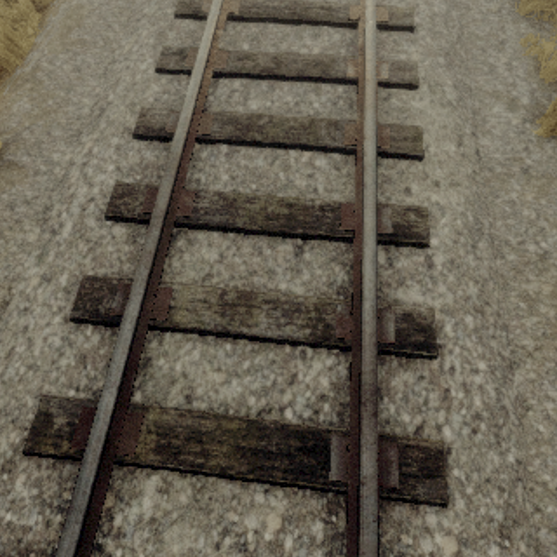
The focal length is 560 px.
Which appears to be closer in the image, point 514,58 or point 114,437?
point 114,437

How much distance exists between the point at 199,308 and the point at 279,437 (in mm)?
1096

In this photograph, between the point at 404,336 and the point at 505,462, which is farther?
the point at 404,336

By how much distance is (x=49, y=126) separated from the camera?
5.37m

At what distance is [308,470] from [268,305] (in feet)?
4.00

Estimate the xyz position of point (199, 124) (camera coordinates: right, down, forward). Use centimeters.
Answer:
(-72, -131, 512)

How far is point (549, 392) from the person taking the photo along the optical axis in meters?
3.83

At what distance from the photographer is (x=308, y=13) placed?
21.0 feet

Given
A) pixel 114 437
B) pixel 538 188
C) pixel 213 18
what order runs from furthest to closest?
pixel 213 18
pixel 538 188
pixel 114 437

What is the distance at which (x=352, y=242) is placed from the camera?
14.4ft

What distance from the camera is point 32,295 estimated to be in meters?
3.97

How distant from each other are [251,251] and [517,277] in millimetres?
2033

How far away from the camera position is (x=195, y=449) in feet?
10.4

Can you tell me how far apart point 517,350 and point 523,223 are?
4.15 feet

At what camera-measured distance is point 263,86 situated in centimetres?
564

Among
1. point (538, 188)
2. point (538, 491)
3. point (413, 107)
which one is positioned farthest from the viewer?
point (413, 107)

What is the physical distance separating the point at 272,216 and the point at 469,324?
5.41 feet

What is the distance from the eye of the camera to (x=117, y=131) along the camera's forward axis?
5128 mm

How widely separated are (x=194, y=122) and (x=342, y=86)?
4.98 ft

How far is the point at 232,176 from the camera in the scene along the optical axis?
4803mm

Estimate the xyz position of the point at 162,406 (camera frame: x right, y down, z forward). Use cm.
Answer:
(-74, 82, 340)

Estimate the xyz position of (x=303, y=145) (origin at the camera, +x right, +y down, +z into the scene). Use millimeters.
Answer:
(189, -1089, 5023)

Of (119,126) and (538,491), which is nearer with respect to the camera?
(538,491)
